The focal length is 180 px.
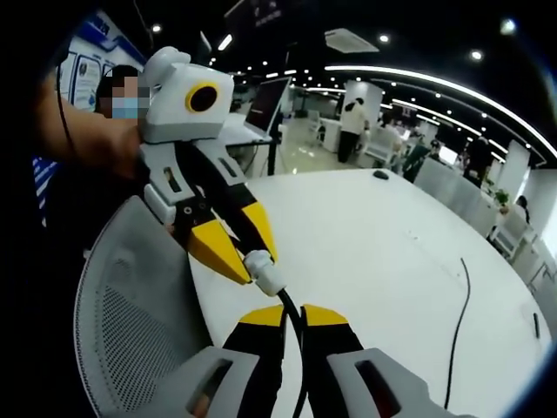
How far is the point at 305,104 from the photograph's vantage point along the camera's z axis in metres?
5.13

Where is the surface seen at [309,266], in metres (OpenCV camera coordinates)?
(0.046, 0.100, 0.364)

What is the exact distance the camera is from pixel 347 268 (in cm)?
36.7

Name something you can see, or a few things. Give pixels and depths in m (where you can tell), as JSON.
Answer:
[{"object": "cable", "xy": [291, 315]}, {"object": "gland", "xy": [265, 269], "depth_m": 0.109}]

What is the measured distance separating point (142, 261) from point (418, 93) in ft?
22.73

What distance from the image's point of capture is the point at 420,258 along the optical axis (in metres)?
0.41

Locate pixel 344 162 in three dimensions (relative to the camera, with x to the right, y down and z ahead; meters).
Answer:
(1.220, -1.158, 3.671)

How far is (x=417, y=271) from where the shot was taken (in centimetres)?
37.1

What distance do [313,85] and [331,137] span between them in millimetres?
2846

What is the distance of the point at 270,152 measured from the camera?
2.637 ft

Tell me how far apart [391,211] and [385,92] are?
6.64 m

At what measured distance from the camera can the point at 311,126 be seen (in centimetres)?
461.1

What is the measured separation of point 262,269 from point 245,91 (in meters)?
6.09

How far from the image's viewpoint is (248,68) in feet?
14.44

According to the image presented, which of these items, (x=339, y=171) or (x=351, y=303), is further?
(x=339, y=171)

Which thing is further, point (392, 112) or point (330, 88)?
point (330, 88)

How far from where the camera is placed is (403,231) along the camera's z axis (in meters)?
0.51

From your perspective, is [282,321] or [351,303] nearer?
[282,321]
